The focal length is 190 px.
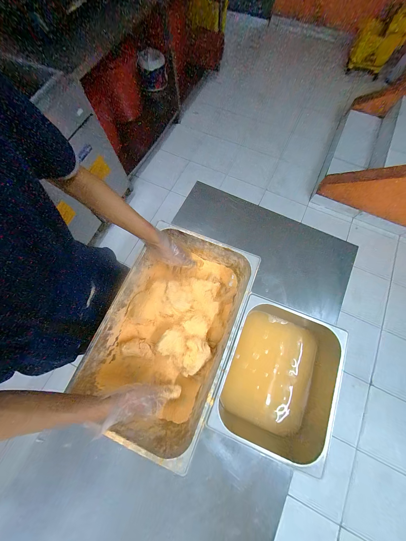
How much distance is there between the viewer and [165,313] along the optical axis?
1.813 feet

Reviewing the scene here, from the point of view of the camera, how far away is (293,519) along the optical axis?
1.243 m

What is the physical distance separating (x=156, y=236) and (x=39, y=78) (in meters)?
0.323

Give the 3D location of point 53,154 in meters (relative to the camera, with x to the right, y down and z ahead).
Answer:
(-0.286, -0.224, 0.366)

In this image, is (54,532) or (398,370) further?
(398,370)

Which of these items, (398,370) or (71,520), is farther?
(398,370)

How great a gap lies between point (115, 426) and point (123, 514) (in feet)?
1.030

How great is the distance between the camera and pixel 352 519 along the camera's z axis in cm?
112.1

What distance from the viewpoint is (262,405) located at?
1.669 feet

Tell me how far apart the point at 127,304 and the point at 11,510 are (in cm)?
62.9

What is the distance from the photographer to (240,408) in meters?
0.513

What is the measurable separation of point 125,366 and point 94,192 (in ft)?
1.624

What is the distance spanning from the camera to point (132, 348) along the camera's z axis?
0.547m

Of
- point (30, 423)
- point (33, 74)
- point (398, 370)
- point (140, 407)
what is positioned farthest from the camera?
point (398, 370)

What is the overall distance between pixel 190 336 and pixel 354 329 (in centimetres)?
142.6

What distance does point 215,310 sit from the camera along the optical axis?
0.565 metres

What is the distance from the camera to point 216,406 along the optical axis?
43.9cm

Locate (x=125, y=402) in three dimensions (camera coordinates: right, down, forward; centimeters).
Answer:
(-16.0, 27.3, 39.3)

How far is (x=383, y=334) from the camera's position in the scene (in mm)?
1206

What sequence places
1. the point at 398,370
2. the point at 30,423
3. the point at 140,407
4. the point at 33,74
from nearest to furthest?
the point at 33,74 < the point at 30,423 < the point at 140,407 < the point at 398,370

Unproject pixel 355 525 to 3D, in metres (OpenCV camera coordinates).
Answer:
(0.886, 1.483, 1.108)

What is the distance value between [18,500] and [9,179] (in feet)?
2.745

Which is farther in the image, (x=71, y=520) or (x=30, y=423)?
(x=71, y=520)
